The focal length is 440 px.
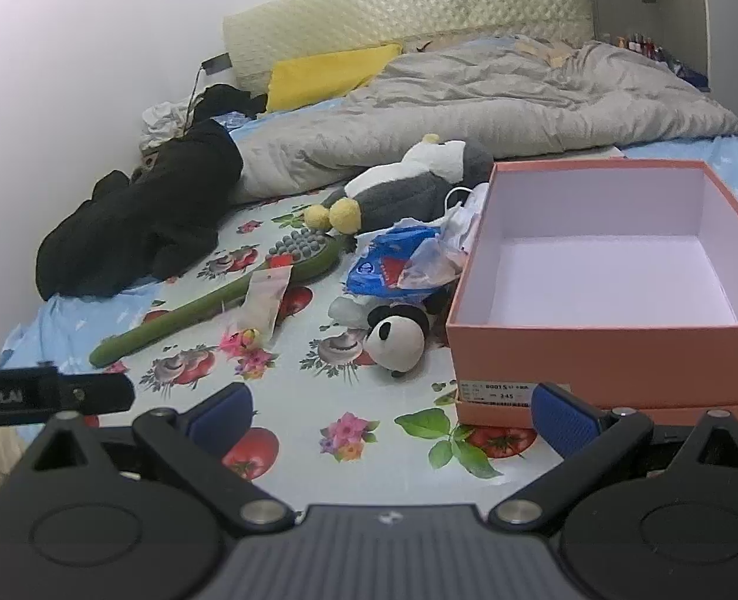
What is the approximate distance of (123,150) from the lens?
1741mm

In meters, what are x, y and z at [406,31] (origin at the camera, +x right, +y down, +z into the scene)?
(0.165, -1.278, 1.791)

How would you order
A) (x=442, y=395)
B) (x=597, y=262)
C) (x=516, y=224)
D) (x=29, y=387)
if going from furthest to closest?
(x=516, y=224), (x=597, y=262), (x=442, y=395), (x=29, y=387)

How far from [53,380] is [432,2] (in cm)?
215.0

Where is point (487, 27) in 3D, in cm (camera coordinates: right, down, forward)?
(54.6, -128.3, 170.8)

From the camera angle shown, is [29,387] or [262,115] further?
[262,115]

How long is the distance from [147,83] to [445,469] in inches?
90.68

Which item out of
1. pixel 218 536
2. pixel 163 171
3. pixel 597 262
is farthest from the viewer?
pixel 163 171

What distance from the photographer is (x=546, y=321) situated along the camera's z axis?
1.525 feet

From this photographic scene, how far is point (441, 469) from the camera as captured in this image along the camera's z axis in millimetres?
358

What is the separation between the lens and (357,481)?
369 millimetres

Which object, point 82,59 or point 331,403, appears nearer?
point 331,403

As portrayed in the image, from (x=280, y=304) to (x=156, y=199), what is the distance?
41.9 centimetres

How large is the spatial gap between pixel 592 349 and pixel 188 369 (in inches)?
19.47

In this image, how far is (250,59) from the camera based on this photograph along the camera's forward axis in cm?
193.3

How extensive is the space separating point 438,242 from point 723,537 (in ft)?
1.38

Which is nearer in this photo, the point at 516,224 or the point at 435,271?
the point at 435,271

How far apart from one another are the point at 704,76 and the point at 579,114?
1.35 m

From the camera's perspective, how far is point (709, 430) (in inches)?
2.61

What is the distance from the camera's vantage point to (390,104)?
44.36 inches

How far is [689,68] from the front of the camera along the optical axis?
1.40 metres

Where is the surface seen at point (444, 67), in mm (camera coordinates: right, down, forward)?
(218, -688, 1146)

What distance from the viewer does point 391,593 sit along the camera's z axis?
4.3cm
